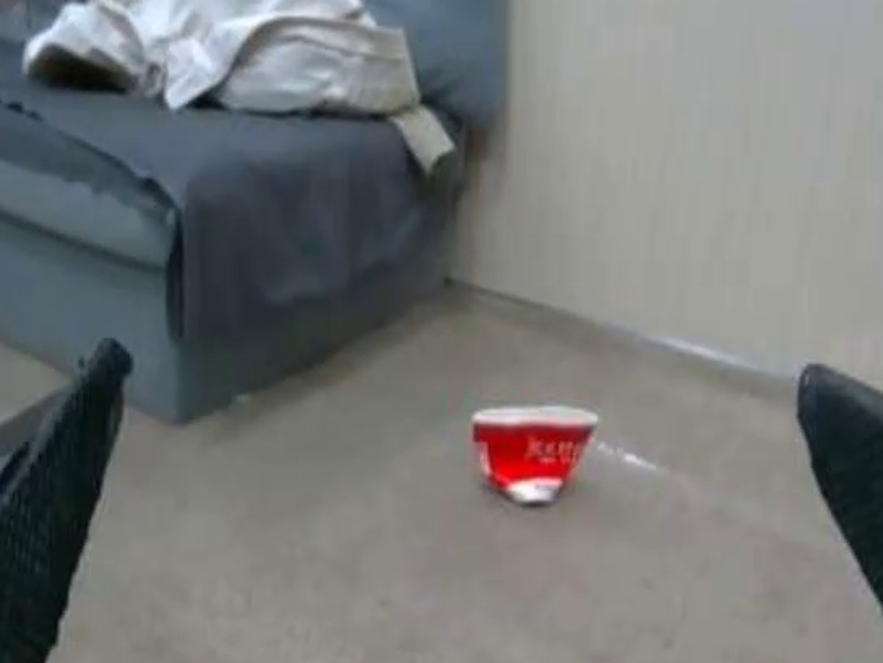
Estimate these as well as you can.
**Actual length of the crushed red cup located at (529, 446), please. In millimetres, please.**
Approx. 127 mm.

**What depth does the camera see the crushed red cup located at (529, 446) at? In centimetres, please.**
Approx. 98.8 cm.

